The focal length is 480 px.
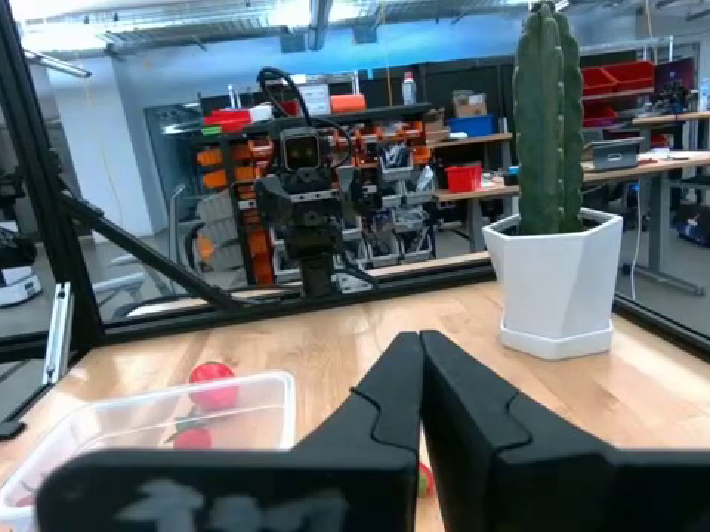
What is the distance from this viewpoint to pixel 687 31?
4394 millimetres

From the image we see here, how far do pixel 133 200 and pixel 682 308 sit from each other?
473.2cm

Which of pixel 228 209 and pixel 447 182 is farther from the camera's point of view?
pixel 228 209

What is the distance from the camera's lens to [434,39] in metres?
4.742

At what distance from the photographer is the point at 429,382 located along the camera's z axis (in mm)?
84

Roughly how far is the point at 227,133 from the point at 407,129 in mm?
860

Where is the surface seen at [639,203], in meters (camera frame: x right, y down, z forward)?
(1.866, -0.412, 3.068)

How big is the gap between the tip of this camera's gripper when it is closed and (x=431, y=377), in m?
0.025

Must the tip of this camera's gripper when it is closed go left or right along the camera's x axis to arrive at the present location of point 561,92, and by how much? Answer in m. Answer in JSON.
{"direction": "right", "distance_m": 0.186}

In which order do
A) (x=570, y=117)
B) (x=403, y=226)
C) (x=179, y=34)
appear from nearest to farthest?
(x=570, y=117) < (x=403, y=226) < (x=179, y=34)

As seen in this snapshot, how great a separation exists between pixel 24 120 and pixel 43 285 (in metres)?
4.144

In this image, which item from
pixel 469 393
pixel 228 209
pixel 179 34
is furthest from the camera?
pixel 179 34

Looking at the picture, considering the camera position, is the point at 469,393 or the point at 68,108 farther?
the point at 68,108

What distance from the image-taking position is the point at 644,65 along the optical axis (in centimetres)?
363.3

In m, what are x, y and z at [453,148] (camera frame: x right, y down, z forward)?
(0.773, -0.921, 3.740)

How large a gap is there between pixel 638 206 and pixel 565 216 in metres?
3.174

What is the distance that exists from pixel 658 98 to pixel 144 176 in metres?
4.648

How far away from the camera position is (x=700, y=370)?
438 millimetres

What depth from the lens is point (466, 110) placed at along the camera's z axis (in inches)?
154.25

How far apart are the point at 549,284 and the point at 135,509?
0.493m

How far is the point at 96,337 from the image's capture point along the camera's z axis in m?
0.734

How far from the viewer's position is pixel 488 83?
428.5cm

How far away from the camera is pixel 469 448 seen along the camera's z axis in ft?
0.221

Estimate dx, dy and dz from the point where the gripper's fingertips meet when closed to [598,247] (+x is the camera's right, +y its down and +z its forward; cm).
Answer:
(22.6, -3.7, 35.6)

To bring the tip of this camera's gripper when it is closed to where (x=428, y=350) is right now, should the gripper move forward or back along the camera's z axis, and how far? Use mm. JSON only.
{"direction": "back", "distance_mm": 17}

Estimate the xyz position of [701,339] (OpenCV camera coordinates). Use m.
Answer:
(0.350, 0.074, 0.468)

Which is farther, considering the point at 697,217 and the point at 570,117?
the point at 697,217
